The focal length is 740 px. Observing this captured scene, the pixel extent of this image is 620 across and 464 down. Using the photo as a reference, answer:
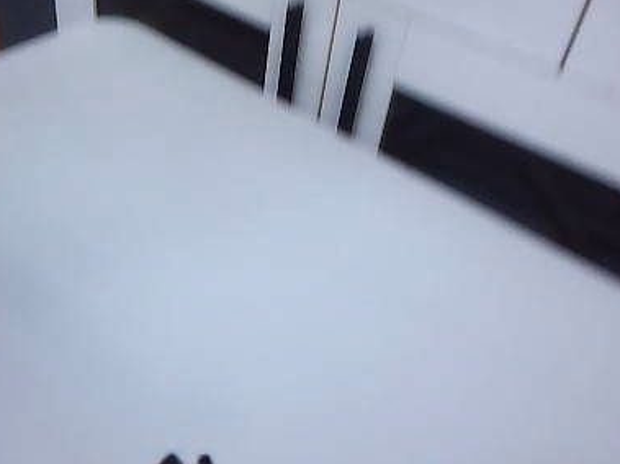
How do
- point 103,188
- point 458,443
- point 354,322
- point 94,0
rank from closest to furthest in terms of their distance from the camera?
point 458,443 → point 354,322 → point 103,188 → point 94,0

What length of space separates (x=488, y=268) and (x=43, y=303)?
0.326 meters

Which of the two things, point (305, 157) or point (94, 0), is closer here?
point (305, 157)

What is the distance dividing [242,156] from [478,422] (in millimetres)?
290

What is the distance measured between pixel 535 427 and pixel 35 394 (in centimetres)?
30.6

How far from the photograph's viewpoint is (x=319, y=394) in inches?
18.76

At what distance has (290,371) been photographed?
0.485 metres

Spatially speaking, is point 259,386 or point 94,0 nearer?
point 259,386

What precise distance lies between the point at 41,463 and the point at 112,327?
0.326 ft

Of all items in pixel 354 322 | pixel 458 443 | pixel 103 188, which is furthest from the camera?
pixel 103 188

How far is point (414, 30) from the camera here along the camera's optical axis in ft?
2.071

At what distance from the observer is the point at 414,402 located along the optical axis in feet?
1.587

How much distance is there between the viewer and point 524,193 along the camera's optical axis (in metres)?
0.664

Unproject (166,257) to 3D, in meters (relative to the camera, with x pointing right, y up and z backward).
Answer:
(-0.105, -0.019, -0.540)

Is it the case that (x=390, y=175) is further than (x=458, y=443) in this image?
Yes

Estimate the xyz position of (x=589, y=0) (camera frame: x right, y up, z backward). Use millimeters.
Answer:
(199, 166, -539)

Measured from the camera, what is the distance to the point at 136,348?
47.9 centimetres

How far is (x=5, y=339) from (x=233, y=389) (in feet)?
0.488

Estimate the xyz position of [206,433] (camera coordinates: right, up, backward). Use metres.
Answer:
(-0.061, -0.118, -0.444)

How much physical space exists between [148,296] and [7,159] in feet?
0.621

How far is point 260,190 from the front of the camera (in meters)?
0.610

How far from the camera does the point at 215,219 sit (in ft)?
1.889

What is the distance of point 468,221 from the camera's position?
24.31 inches
